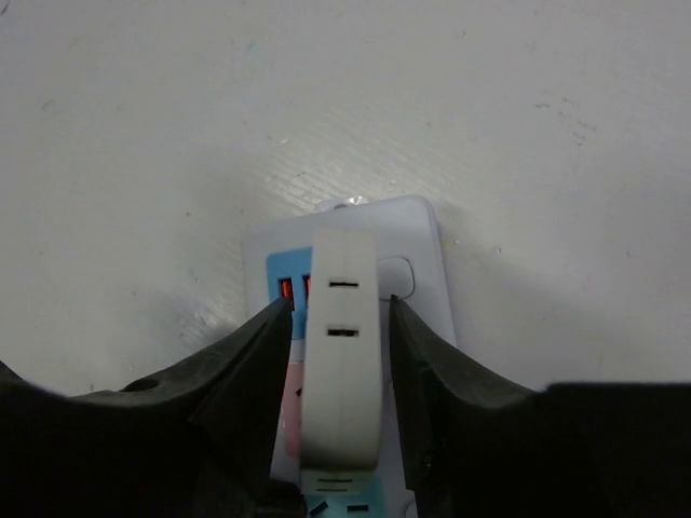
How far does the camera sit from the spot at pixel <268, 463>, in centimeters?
Approx. 11.7 centimeters
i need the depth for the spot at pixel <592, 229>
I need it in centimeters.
Approx. 16.8 centimeters
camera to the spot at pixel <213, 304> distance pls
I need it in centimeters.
Approx. 19.9 centimeters
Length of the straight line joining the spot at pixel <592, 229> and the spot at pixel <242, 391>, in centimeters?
Approx. 14.7 centimeters
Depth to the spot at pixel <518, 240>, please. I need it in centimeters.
Approx. 17.3 centimeters
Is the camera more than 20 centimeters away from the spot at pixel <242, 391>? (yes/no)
No
